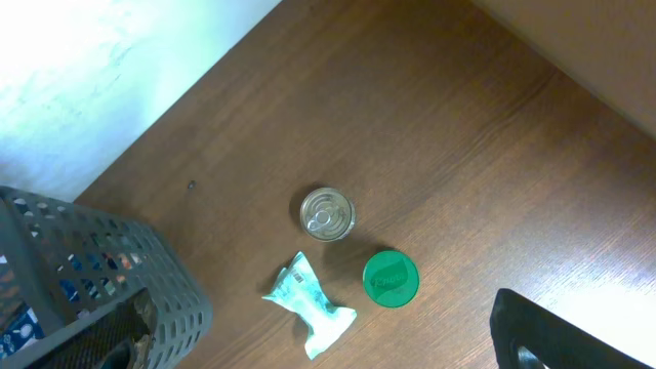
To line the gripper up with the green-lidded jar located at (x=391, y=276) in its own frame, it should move 7.5 centimeters to the right and 18.9 centimeters down.
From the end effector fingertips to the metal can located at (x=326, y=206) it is 37.8 centimeters.
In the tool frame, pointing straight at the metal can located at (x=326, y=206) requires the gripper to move down.
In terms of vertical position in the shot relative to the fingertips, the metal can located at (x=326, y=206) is further up.
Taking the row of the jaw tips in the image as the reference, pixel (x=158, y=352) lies below it.
